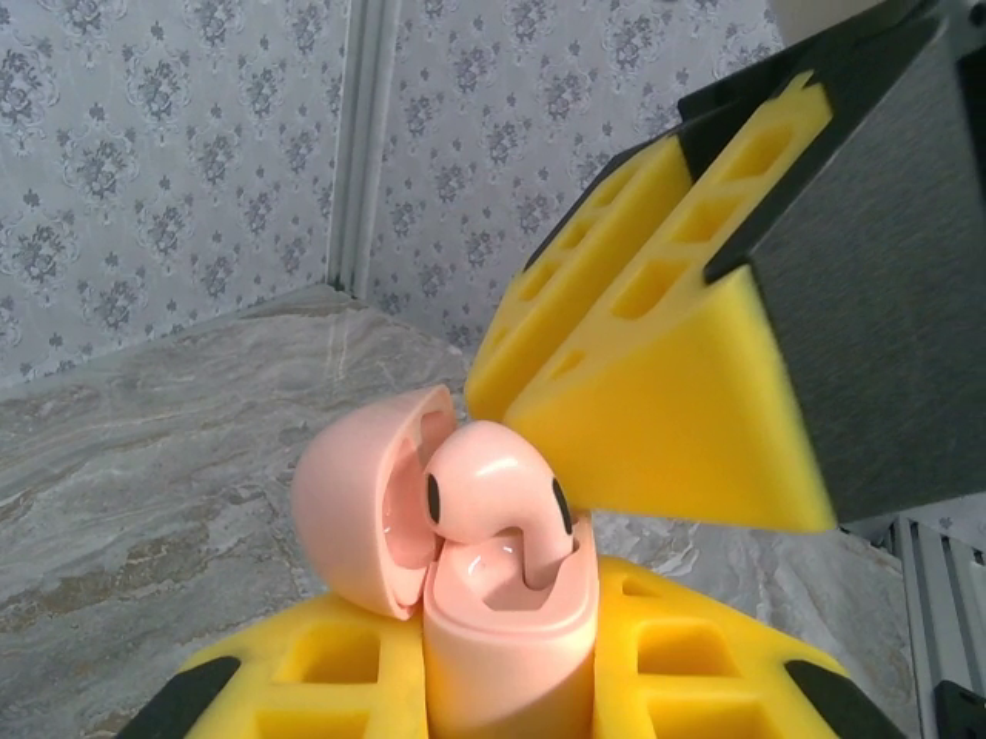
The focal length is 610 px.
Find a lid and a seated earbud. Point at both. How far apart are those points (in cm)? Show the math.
Lid: at (367, 538), depth: about 6.2 cm
Seated earbud: at (490, 484), depth: about 7.0 cm
Offset in the image plane: about 1.3 cm
Depth offset = 7.0 - 6.2 = 0.8 cm
Straight-line distance = sqrt(offset in the image plane^2 + depth offset^2) = sqrt(1.3^2 + 0.8^2) = 1.5 cm
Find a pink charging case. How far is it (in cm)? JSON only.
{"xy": [509, 645], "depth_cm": 6.1}
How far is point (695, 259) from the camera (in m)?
0.072
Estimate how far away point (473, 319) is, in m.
0.794
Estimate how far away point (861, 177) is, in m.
0.064
